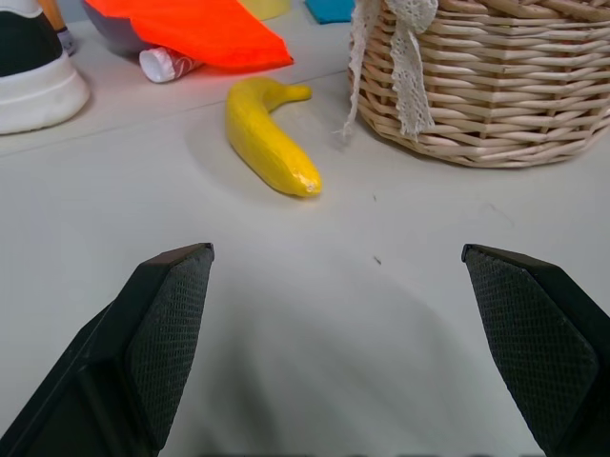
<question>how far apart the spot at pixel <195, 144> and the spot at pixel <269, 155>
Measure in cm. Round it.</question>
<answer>8 centimetres</answer>
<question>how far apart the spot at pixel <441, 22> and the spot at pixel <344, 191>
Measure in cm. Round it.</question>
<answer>10 centimetres</answer>
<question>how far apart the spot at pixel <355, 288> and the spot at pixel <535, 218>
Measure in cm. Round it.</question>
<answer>11 centimetres</answer>
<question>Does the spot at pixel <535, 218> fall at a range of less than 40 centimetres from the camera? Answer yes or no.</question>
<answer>yes</answer>
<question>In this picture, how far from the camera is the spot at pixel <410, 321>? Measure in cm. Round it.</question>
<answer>15 centimetres</answer>
